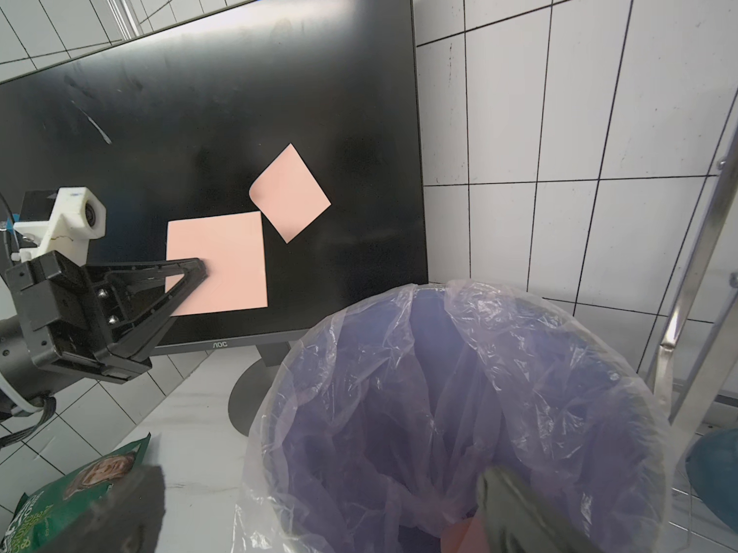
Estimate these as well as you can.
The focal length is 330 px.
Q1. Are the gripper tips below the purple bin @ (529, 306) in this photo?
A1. Yes.

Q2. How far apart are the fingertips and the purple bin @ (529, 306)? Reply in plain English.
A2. About 248 mm.

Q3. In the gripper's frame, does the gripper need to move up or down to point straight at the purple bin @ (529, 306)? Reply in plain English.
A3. Shift down.

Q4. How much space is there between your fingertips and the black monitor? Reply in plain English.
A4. My estimate: 393 mm.

